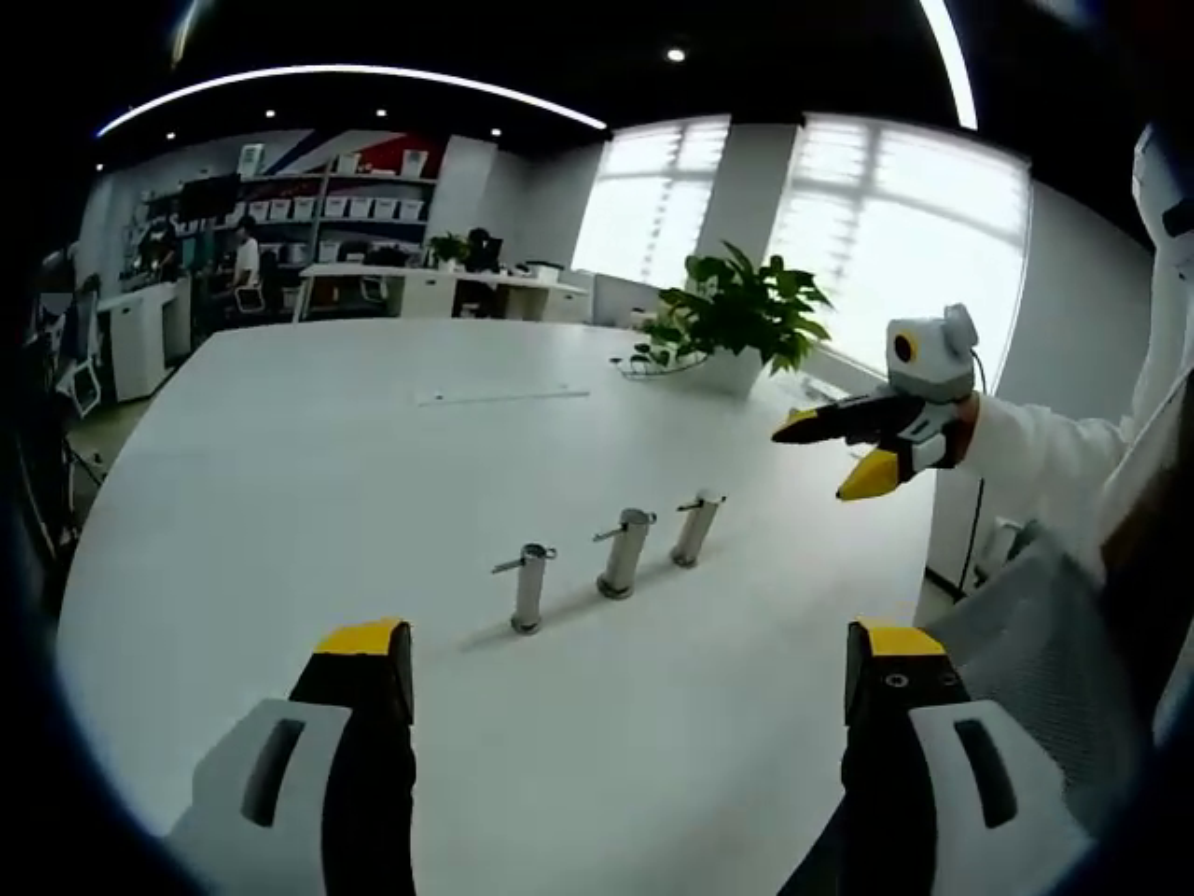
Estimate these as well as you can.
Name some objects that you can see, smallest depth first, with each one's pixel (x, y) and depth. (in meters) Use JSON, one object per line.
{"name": "silver metal cylinder", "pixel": [530, 564], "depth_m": 0.194}
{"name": "silver metal cylinder", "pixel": [616, 581], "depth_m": 0.261}
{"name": "silver metal cylinder", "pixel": [700, 514], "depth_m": 0.299}
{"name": "green potted plant", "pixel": [735, 318], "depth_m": 0.822}
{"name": "white desk", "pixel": [426, 294], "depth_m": 2.425}
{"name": "white cabinet", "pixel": [424, 297], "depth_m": 2.432}
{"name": "green potted plant", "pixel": [448, 251], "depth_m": 2.745}
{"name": "white storage box", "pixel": [359, 208], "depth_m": 3.344}
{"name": "white storage box", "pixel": [413, 165], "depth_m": 3.454}
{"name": "white storage box", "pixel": [385, 208], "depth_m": 3.553}

